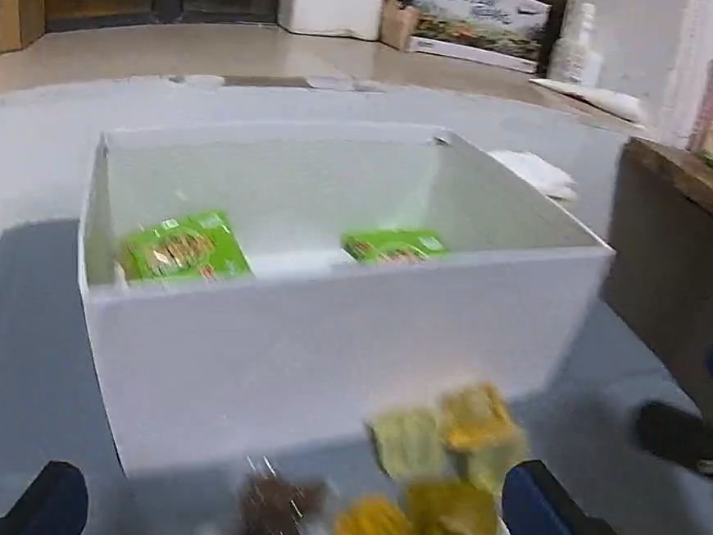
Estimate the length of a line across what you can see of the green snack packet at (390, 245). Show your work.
Real size ≈ 9.1 cm
Edges: (343, 247), (443, 243)
Apparent size = √((443 - 343)² + (247 - 243)²) = 100 px
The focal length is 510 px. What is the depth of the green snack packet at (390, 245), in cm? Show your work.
Depth = focal length · real size / apparent size = 510 · 9.1 / 100 = 46.4 cm
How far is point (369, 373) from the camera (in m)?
0.250
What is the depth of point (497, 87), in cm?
61.2
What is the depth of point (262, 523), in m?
0.226
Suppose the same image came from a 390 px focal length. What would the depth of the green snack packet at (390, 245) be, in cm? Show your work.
Depth = focal length · real size / apparent size = 390 · 9.1 / 100 = 35.5 cm
